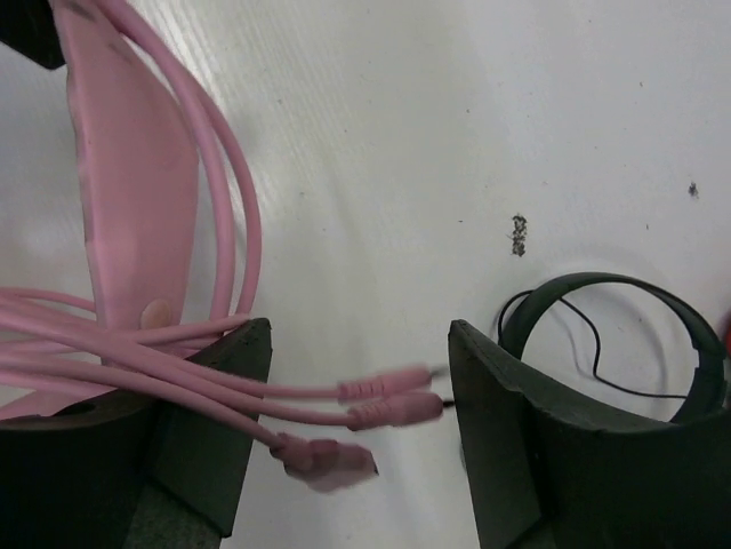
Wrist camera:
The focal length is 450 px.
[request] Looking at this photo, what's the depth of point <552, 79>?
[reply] 316 millimetres
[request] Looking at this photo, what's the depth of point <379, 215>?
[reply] 284 millimetres
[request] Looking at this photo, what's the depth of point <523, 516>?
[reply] 75 millimetres
